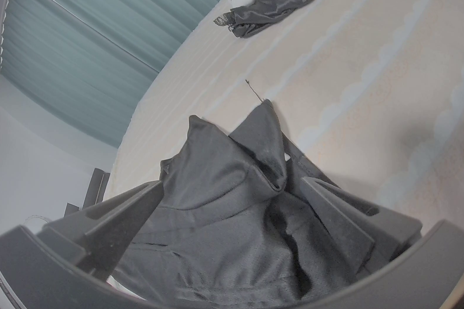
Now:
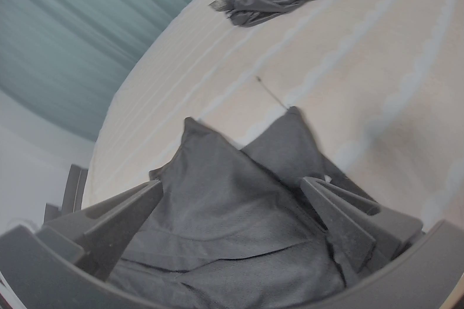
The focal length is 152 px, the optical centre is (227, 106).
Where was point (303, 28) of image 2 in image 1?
[287, 35]
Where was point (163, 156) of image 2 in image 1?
[174, 149]
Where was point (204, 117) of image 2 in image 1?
[207, 115]
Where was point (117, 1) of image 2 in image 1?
[138, 16]
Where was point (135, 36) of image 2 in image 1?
[156, 48]
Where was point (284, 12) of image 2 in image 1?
[275, 22]
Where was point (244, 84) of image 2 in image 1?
[238, 86]
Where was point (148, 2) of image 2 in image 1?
[167, 16]
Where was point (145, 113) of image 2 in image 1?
[163, 116]
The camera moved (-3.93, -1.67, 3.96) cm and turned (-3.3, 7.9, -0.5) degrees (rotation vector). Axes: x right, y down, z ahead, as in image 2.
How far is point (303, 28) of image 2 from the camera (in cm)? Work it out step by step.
Same point in image 1: (287, 35)
Lens distortion: too large to triangulate
Depth ≈ 18.1 cm
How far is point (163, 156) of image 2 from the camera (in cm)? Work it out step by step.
Same point in image 1: (174, 149)
Lens distortion: too large to triangulate
Depth ≈ 24.9 cm
